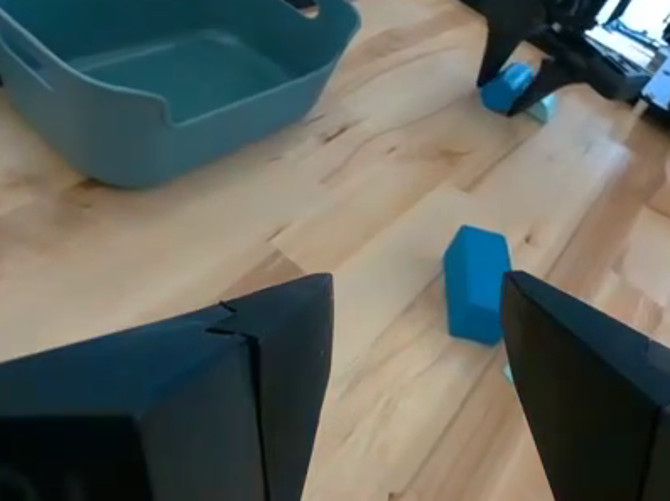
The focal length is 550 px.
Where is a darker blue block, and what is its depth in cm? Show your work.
Position in the image: (475, 257)
Opposite edges: (468, 338), (481, 230)
Apparent size = sqrt((481 - 468)**2 + (338 - 230)**2) = 109 px
True size ~ 6.4 cm
Distance from the camera = focal length * true size / apparent size = 550 * 6.4 / 109 = 32.3 cm
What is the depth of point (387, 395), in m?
0.266
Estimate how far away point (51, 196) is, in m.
0.286
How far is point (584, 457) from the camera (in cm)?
7.3
